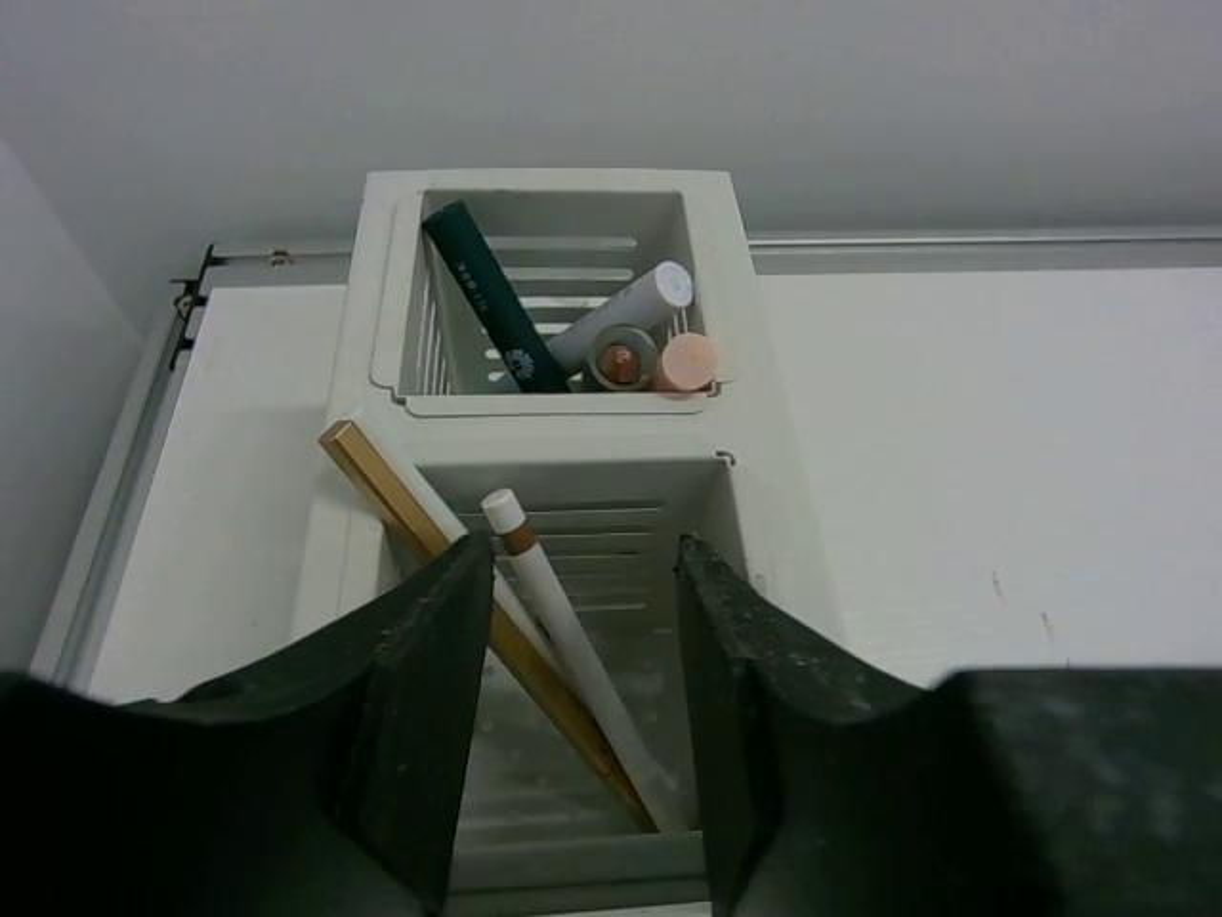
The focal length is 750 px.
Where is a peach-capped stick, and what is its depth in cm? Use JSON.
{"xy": [688, 362], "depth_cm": 17.0}
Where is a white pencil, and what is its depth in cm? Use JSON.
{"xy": [554, 612], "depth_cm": 17.2}
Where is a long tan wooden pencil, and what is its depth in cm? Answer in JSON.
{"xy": [411, 507], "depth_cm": 15.1}
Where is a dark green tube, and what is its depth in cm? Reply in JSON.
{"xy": [487, 306], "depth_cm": 21.1}
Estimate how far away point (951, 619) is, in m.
0.28
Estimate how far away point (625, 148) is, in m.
0.40
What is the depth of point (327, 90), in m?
0.36
